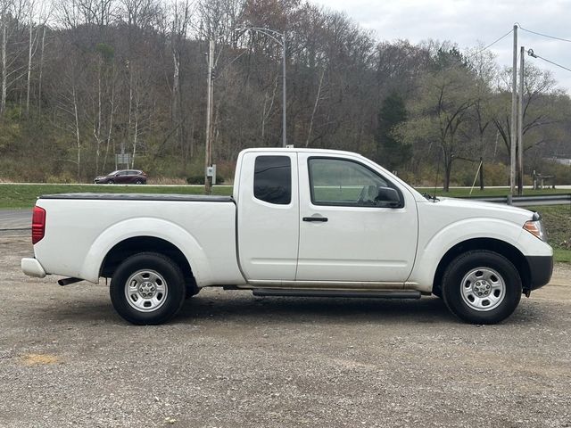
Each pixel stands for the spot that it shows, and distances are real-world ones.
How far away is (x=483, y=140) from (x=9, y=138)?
4331 cm

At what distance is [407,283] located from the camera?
6.39m

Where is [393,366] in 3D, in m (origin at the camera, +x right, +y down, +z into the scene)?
(0.93, 1.32, 5.03)

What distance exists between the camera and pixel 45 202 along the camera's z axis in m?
6.30

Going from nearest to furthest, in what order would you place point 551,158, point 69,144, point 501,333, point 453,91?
point 501,333
point 453,91
point 69,144
point 551,158

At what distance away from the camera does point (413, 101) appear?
178 feet

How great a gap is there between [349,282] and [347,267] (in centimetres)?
18

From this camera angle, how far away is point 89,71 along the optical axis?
5791 cm

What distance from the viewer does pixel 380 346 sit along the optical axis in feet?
18.5

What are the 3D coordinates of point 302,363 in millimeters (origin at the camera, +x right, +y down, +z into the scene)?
(145, 1313, 5102)

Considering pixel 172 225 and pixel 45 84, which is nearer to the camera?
pixel 172 225

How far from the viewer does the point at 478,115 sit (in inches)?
1789

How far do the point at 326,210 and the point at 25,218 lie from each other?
1689 cm

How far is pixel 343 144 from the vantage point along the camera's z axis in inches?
2847

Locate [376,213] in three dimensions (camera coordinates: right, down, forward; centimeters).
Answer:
(99, 0, 632)

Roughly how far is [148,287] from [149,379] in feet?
5.92

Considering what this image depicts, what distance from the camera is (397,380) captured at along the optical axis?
4711 millimetres

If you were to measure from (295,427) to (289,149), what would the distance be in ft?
11.6

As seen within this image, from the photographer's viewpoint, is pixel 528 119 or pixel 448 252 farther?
pixel 528 119

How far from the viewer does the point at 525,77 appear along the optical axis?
154 feet

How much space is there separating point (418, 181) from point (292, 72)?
20.2 metres

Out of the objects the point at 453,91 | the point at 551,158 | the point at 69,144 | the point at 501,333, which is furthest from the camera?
the point at 551,158

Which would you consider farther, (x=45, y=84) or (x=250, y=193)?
(x=45, y=84)
